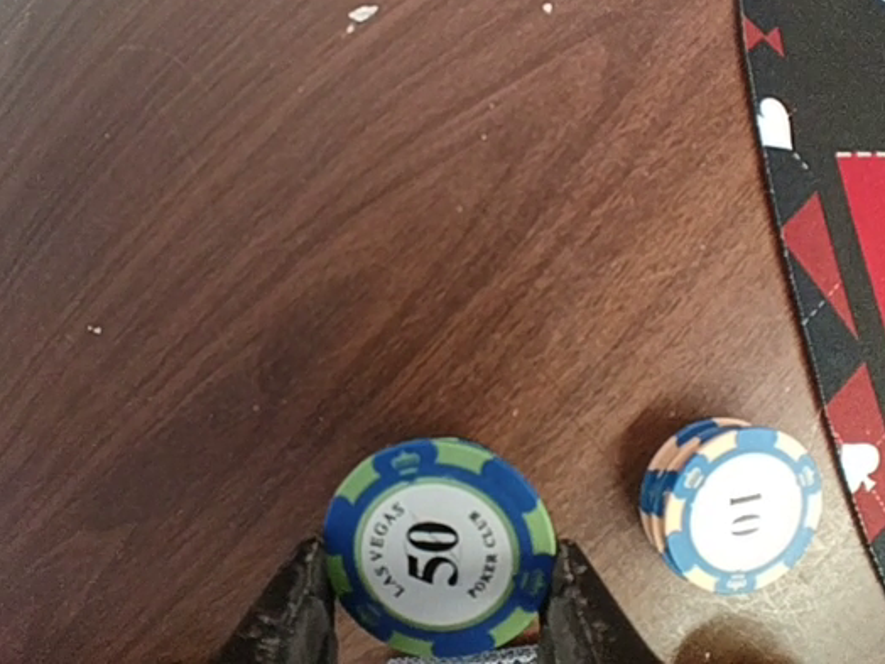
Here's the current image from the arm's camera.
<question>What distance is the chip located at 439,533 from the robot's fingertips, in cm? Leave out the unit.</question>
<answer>1.3</answer>
